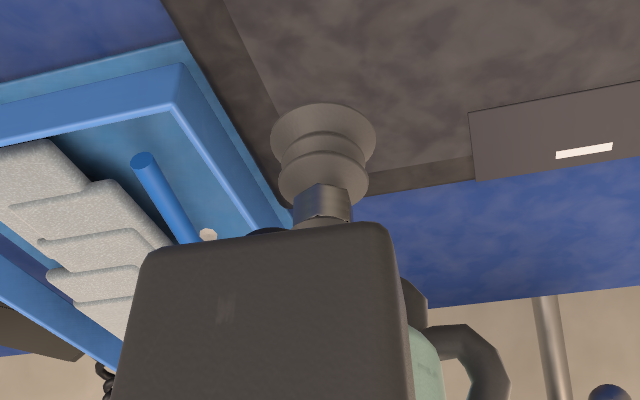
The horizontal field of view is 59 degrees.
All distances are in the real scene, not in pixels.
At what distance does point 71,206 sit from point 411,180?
1.149 feet

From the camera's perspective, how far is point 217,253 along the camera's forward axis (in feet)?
0.224

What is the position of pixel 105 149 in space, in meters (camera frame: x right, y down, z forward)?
(-0.217, -0.051, 0.577)

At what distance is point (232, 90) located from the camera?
0.484 meters

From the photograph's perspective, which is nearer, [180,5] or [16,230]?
[180,5]

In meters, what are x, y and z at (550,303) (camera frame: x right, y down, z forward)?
(0.467, 0.210, 1.157)

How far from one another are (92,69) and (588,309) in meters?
1.998

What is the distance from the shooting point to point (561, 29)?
426mm

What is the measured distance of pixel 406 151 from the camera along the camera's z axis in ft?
1.767

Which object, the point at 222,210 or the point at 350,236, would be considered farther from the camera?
the point at 222,210

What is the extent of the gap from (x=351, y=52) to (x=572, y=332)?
188.0 centimetres

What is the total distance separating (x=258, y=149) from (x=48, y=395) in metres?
2.410

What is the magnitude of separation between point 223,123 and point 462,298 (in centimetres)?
47.6

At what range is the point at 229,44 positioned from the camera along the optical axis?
1.461ft

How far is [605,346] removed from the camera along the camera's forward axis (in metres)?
1.953

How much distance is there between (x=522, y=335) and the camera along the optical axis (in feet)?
6.739

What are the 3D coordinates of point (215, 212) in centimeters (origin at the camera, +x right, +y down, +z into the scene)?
(-12.1, 1.5, 66.3)

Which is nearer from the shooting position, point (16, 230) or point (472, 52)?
point (472, 52)

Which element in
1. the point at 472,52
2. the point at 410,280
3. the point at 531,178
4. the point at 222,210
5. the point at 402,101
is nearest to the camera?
the point at 472,52

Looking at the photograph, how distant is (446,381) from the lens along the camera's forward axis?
2036mm

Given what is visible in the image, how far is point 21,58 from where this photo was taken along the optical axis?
1.615 feet

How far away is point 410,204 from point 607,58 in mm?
267

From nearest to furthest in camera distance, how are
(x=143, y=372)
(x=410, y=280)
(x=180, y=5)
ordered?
(x=143, y=372) < (x=180, y=5) < (x=410, y=280)
